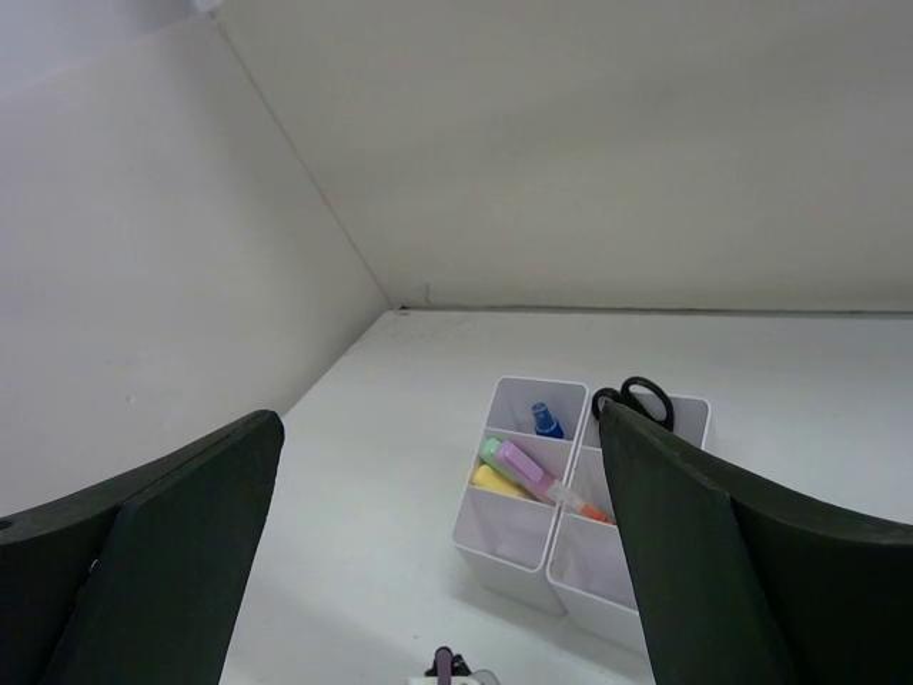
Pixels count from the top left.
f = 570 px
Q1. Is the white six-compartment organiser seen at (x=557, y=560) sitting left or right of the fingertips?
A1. right

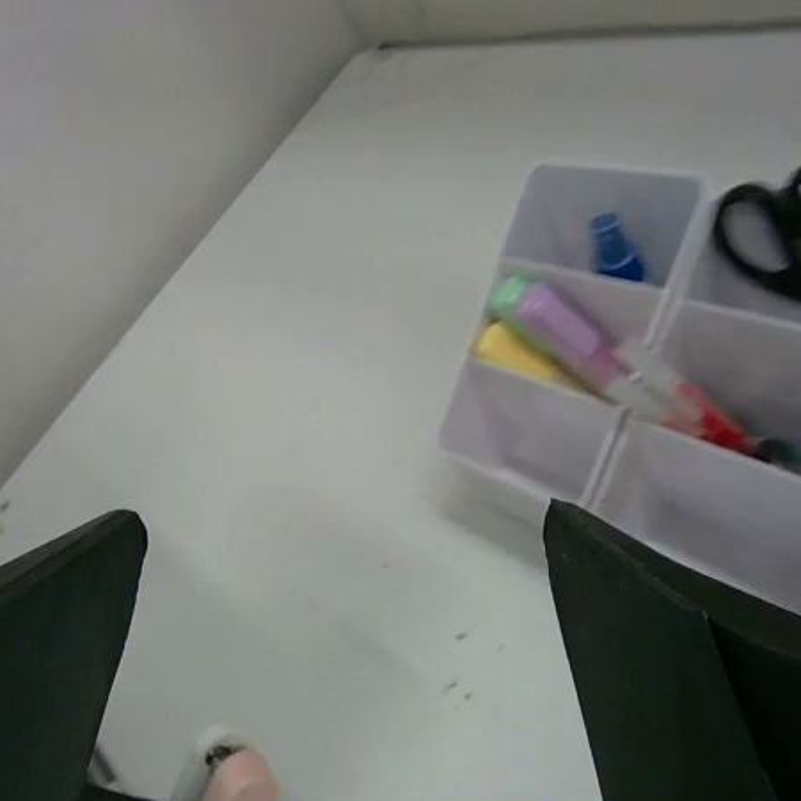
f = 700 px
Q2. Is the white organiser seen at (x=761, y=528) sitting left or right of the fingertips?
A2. right

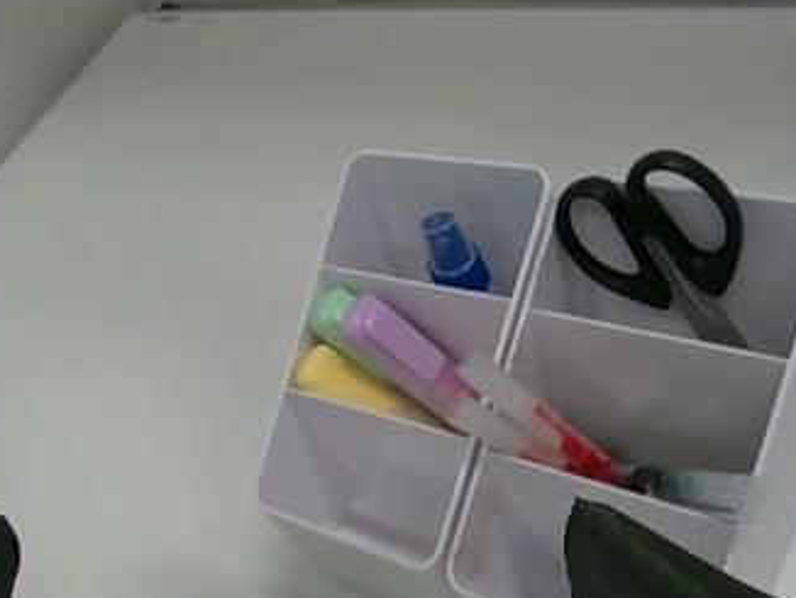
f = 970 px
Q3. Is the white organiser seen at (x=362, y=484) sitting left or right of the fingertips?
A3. right

